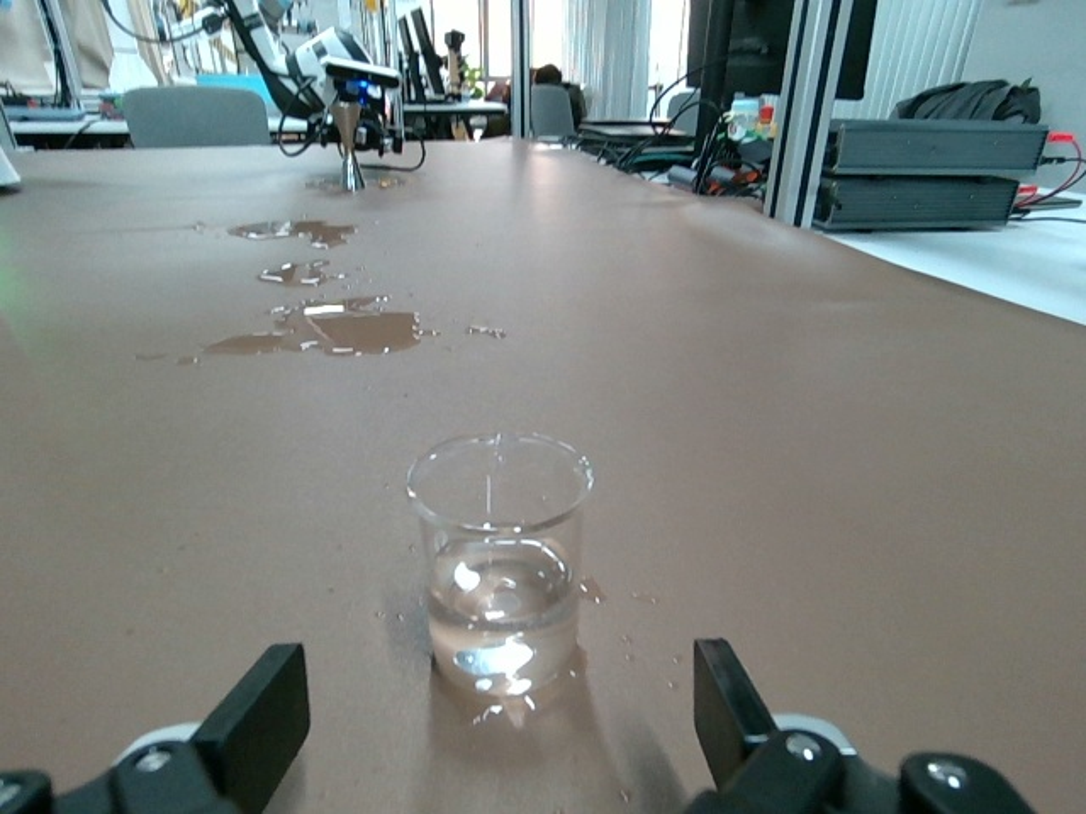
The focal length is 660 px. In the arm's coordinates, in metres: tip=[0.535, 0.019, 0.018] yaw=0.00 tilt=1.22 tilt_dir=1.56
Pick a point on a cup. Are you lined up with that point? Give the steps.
Cup: pixel (496, 499)
Spot straight below the gripper: (504, 734)
Gap right in the picture: about -0.008 m
Gap up in the picture: about 0.109 m
Picture right, in the arm's axes = (cos(yaw), sin(yaw)) = (cos(0.00), sin(0.00)) = (1.000, 0.000)
Picture up, in the arm's axes = (-sin(yaw), cos(yaw)) = (0.000, 1.000)
Move = gap right * picture right + gap up * picture up = -0.008 * (1.000, 0.000) + 0.109 * (0.000, 1.000) = (-0.008, 0.109) m
New position = tip + move = (0.535, 0.019) + (-0.008, 0.109) = (0.527, 0.128) m
Length of the move = sqrt((-0.008)^2 + 0.109^2) = 0.109 m
Lined up (within 0.02 m)? 0.109 >= 0.02, so no
